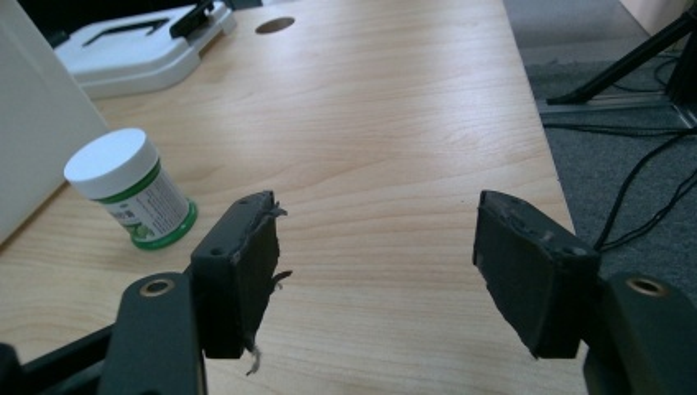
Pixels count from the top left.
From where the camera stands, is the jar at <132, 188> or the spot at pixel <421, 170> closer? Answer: The jar at <132, 188>.
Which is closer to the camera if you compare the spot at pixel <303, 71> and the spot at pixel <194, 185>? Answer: The spot at pixel <194, 185>.
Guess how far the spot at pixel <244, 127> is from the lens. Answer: ~27.3 cm.
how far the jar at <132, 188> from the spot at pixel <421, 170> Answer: ~14.9 cm.
